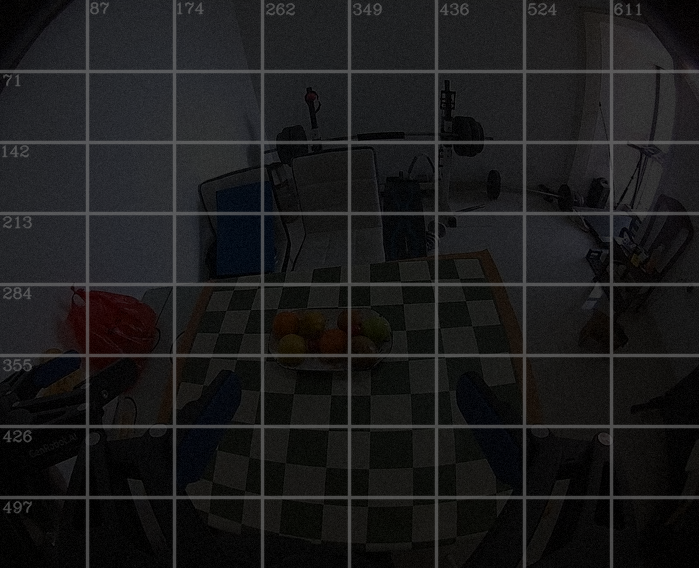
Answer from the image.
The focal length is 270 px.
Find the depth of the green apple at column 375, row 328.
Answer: It's about 54.3 centimetres away.
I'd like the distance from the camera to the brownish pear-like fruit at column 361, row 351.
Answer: 49.6 centimetres, roughly.
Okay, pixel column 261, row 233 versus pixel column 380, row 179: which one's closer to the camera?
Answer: I'd say pixel column 261, row 233.
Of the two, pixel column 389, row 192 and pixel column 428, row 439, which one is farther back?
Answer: That would be pixel column 389, row 192.
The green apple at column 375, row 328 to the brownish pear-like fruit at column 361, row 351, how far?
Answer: About 6.7 centimetres, straight-line.
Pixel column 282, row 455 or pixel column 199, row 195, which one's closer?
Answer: I'd say pixel column 282, row 455.
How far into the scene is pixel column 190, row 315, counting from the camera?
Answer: That's 70.8 centimetres.
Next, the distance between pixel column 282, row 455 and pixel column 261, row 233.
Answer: Around 96.1 centimetres, point to point.
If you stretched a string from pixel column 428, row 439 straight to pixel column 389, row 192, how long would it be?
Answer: The distance is about 186.2 centimetres.
